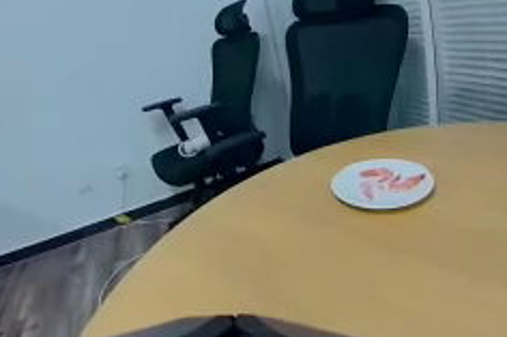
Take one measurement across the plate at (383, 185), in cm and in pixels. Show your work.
True size ~ 15.3 cm
Edge pixels: (331, 185), (435, 185)
Size in the image = 435 - 331 = 104 px
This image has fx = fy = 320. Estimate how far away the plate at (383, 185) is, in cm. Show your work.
Depth = focal length * true size / size in the image = 320 * 15.3 / 104 = 47.1 cm
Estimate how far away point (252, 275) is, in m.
0.364
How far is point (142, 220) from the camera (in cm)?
204.8
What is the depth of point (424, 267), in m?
0.307
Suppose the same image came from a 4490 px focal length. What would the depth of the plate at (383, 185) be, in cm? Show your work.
Depth = focal length * true size / size in the image = 4490 * 15.3 / 104 = 660.5 cm
